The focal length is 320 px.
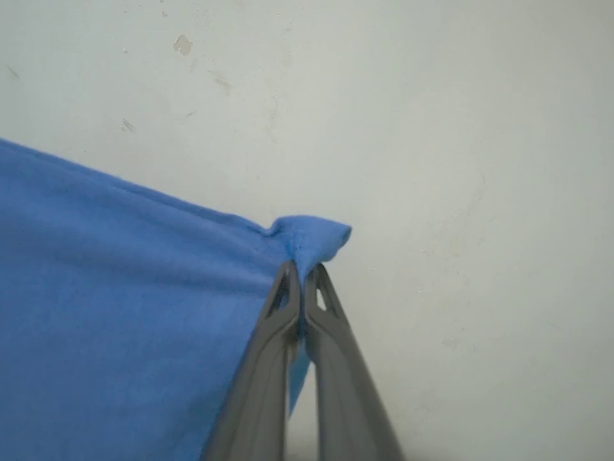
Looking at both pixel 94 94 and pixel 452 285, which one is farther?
pixel 452 285

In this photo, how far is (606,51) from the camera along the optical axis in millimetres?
327

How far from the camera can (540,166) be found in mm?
369

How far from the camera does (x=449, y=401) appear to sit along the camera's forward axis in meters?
0.516

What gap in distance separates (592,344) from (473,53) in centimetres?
47.1

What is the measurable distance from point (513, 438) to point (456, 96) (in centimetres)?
60.2

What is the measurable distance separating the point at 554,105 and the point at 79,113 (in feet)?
1.693

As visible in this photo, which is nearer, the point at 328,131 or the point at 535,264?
the point at 328,131

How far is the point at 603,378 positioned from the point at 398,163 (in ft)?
1.710

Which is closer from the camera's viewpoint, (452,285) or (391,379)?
(452,285)

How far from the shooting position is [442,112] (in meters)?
0.342

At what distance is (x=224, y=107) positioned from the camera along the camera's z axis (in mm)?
331

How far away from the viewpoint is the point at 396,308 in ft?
1.437

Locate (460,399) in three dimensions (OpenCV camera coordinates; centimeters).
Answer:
(25.2, 27.8, 51.5)

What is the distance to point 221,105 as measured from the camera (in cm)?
33.0

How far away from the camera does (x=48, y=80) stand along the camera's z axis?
0.310 meters

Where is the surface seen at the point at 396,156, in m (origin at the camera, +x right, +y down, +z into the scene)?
(0.101, -0.084, 0.358)

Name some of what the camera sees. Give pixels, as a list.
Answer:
- garment (57, 287)
